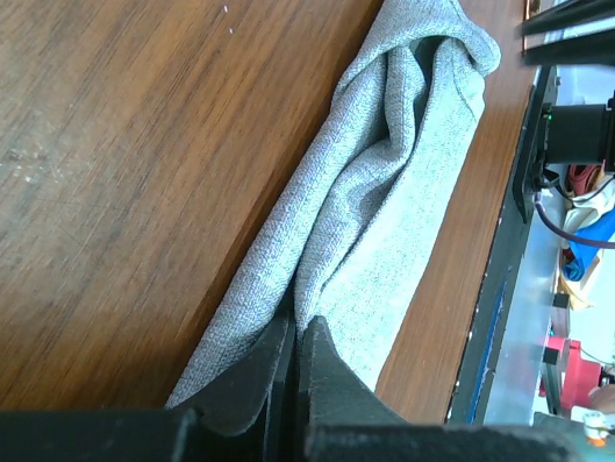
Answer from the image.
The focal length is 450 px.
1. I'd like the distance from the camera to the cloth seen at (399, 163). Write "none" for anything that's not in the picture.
~0.153 m.
